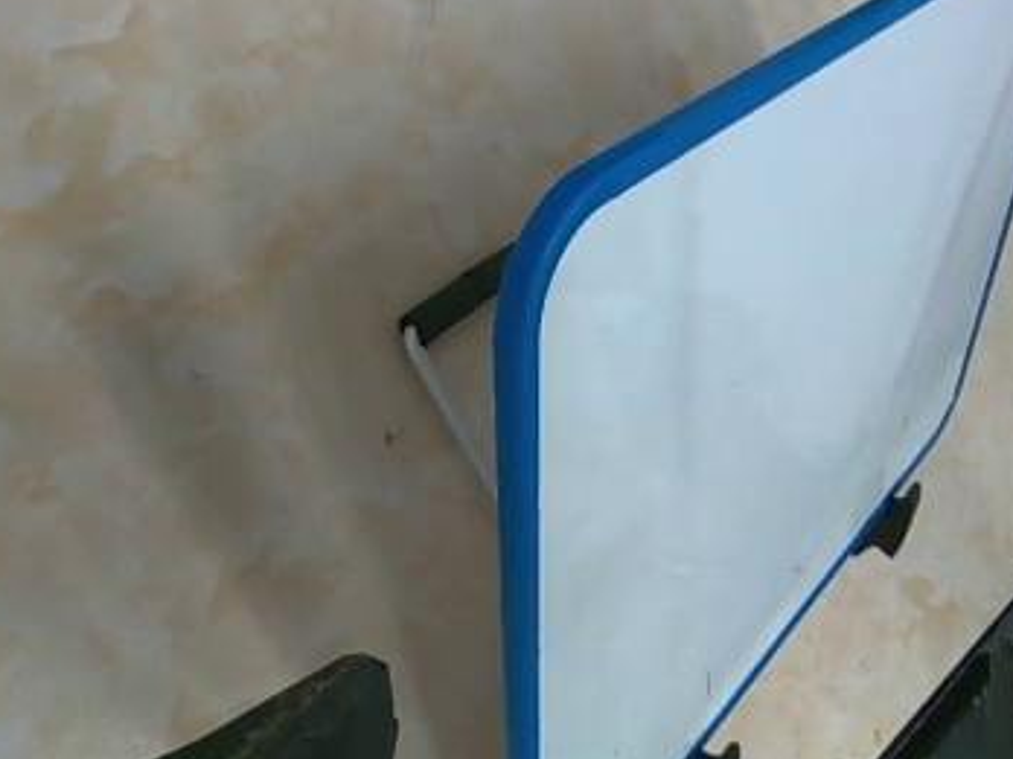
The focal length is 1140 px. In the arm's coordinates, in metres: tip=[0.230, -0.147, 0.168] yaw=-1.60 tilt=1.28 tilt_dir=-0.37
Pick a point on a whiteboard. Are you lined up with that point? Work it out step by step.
Whiteboard: pixel (740, 300)
Where the gripper would land if lowered straight down: (176, 740)
Offset right in the image ≈ 0.055 m
Offset up in the image ≈ 0.086 m
Image right, in the arm's axes = (cos(yaw), sin(yaw)) = (cos(-1.60), sin(-1.60)) = (-0.029, -1.000)
Image up, in the arm's axes = (-sin(yaw), cos(yaw)) = (1.000, -0.029)
Move = offset right × image right + offset up × image up = 0.055 × (-0.029, -1.000) + 0.086 × (1.000, -0.029) = (0.084, -0.057) m
Goal = tip + move = (0.230, -0.147) + (0.084, -0.057) = (0.314, -0.204) m
Length of the move = √(0.084² + (-0.057)²) = 0.102 m
Lined up (within 0.02 m)? 0.102 ≥ 0.02, so no
